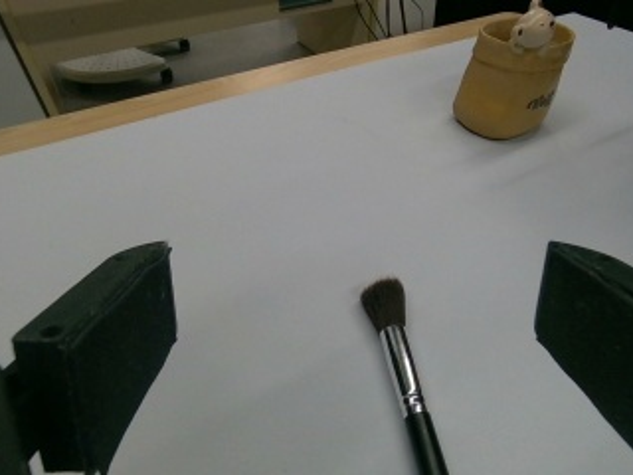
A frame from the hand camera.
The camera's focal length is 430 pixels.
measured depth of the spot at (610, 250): 0.276 m.
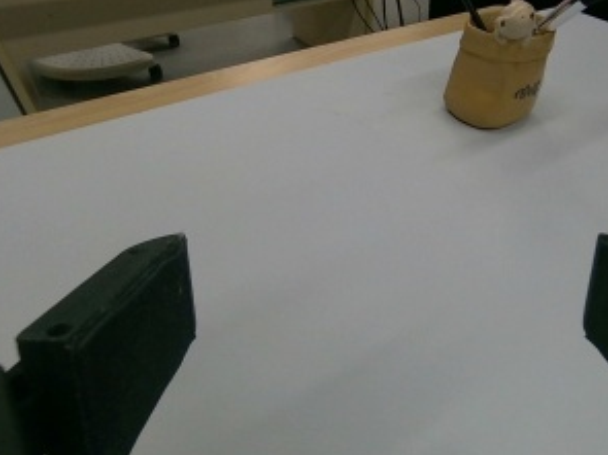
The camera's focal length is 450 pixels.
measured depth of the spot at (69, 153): 0.378 m.
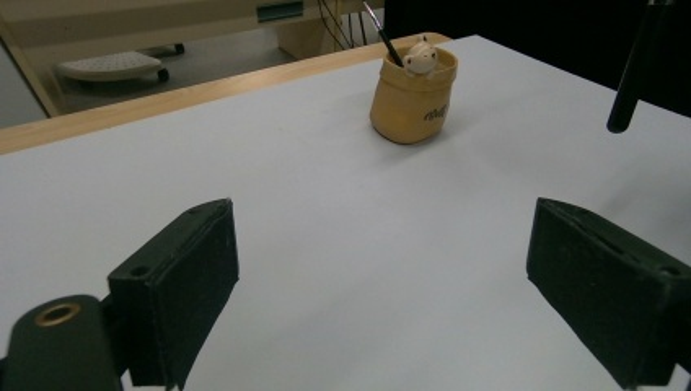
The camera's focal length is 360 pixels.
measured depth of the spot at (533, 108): 0.445 m.
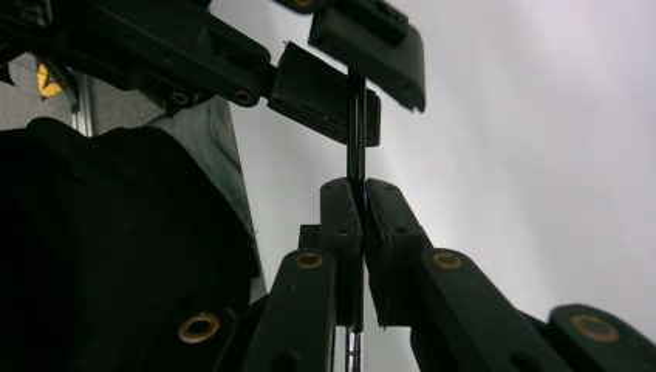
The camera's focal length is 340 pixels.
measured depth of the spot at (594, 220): 0.163 m.
